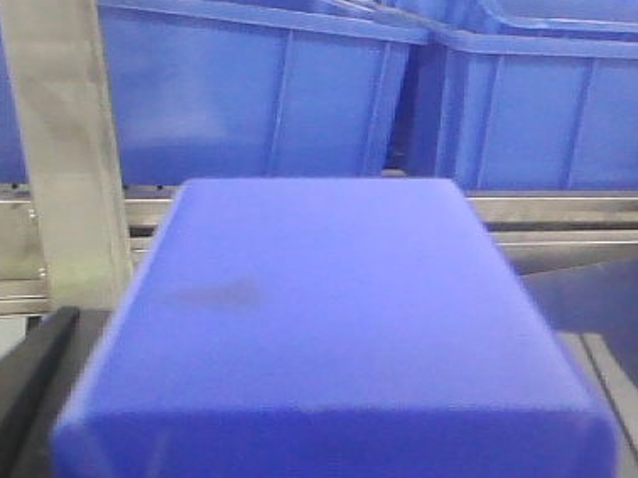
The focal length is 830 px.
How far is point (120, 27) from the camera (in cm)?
67.4
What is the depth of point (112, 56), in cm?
67.9
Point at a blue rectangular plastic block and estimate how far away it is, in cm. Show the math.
Position in the image: (338, 407)
Edges: (64, 410), (606, 410)
Size in pixels = 606 - 64 = 542 px
Real size ≈ 4.4 cm
Depth = focal length * real size / size in pixels = 830 * 4.4 / 542 = 6.7 cm
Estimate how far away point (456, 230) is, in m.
0.106
